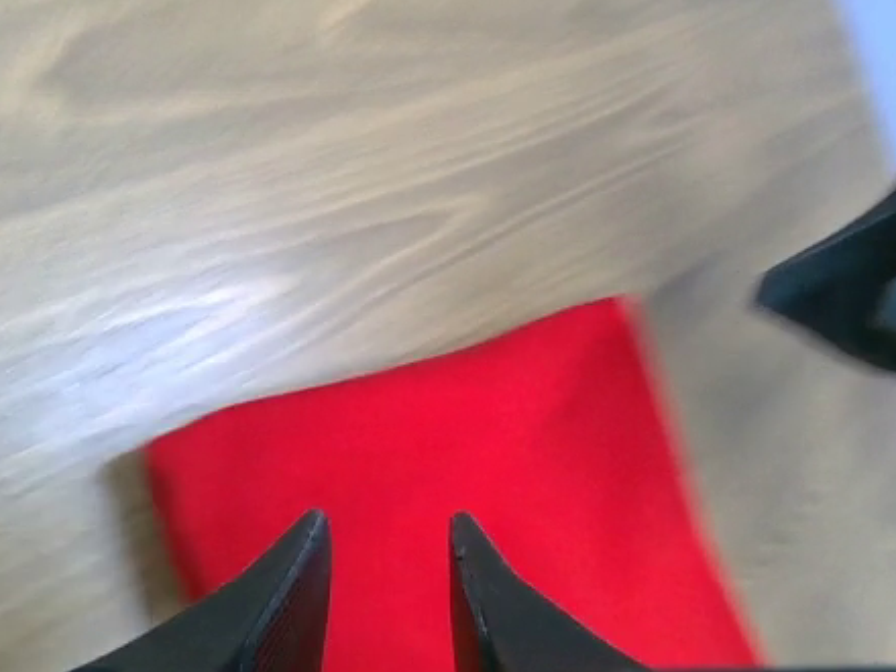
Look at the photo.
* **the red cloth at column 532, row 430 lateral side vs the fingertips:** Right.
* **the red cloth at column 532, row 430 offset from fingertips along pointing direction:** 101 millimetres.
